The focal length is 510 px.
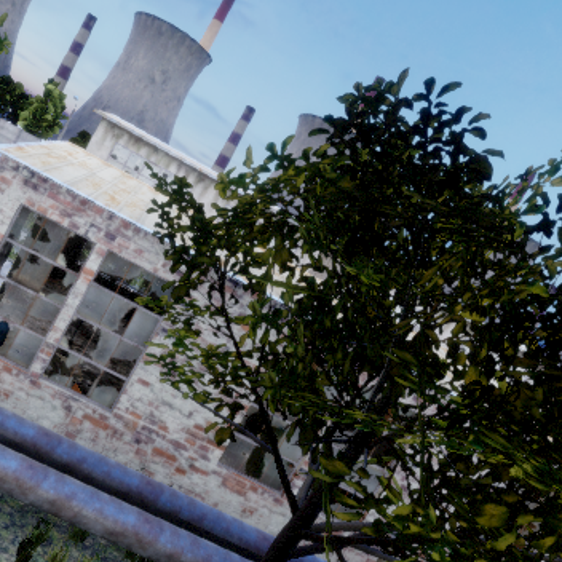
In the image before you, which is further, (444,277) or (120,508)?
(120,508)

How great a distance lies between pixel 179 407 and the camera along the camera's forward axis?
1103 cm

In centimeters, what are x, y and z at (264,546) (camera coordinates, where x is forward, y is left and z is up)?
(951, 39, -474)

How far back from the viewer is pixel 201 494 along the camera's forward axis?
37.8 feet

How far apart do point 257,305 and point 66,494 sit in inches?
193

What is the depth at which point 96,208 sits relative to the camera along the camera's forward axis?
986 cm

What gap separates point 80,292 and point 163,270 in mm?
1788

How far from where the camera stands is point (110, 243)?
1005cm

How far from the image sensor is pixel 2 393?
33.1ft

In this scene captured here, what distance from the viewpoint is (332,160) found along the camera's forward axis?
17.2 feet

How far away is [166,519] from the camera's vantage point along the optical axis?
8934 mm

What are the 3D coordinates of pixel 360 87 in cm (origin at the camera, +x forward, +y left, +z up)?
(467, -67, 175)

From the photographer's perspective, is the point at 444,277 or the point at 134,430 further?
the point at 134,430

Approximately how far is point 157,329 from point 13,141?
5882 cm

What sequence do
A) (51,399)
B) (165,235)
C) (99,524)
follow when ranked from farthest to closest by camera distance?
(51,399), (99,524), (165,235)

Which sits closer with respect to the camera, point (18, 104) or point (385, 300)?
point (385, 300)

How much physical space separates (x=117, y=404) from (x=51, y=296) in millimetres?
10026

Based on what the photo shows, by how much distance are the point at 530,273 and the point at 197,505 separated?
7.63m

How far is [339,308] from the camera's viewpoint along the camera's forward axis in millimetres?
5102

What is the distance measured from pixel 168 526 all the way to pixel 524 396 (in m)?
5.96

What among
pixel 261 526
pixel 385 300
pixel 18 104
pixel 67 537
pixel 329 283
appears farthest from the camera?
pixel 18 104

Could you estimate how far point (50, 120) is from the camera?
191 ft

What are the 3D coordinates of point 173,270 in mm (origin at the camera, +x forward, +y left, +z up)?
(6260, 1379, 139)
